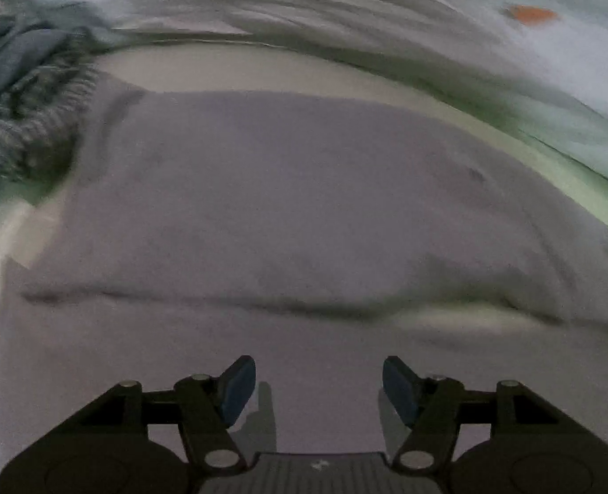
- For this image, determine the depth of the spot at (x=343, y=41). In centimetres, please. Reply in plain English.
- The distance from the camera to the spot at (x=343, y=41) is 33.4cm.
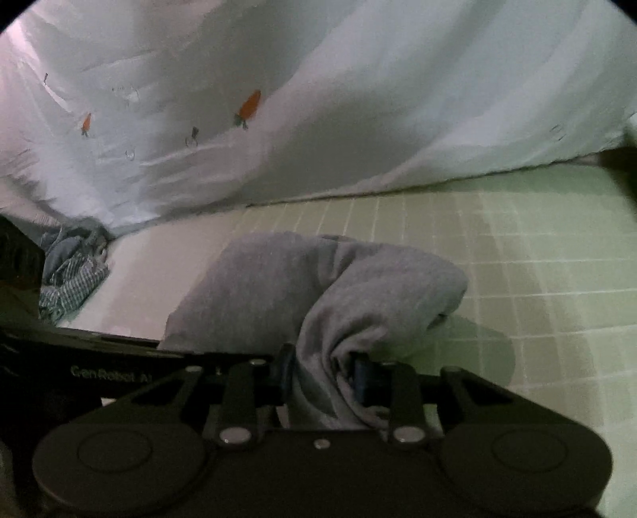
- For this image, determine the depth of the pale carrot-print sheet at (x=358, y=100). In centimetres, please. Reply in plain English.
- The distance from the camera to the pale carrot-print sheet at (x=358, y=100) is 31.4cm.
